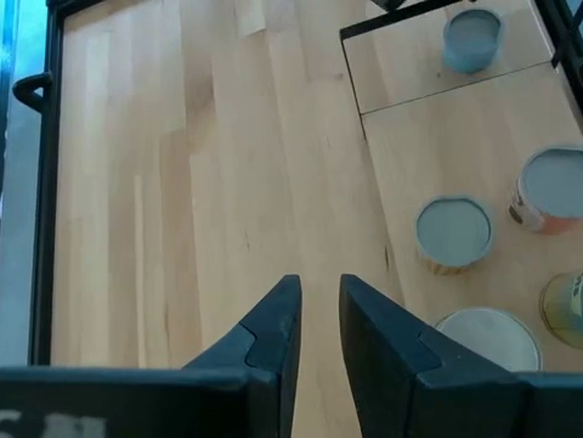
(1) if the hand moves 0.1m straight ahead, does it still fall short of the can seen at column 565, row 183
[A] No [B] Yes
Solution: B
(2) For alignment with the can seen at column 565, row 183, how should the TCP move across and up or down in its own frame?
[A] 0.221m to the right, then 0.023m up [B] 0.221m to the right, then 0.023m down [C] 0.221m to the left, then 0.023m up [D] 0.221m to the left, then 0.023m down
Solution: B
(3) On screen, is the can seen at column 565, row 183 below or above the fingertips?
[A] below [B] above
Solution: B
